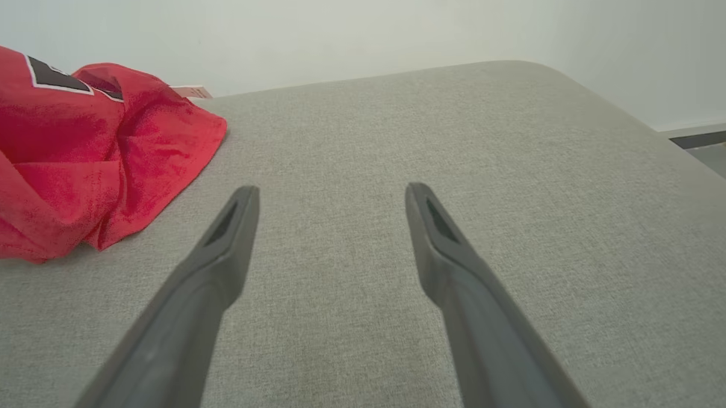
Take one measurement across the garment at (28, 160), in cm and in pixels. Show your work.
True span ≈ 14.1 cm
Edges: (8, 258), (49, 65)
Span in pixels = √((49 − 8)² + (258 − 65)²) = 197 px
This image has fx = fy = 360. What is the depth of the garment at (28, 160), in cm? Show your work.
Depth = focal length × true span / span in pixels = 360 × 14.1 / 197 = 25.8 cm
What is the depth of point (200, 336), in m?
0.070
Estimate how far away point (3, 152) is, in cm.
23.5
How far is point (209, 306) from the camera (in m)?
0.075
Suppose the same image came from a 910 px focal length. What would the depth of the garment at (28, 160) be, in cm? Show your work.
Depth = focal length × true span / span in pixels = 910 × 14.1 / 197 = 65.1 cm
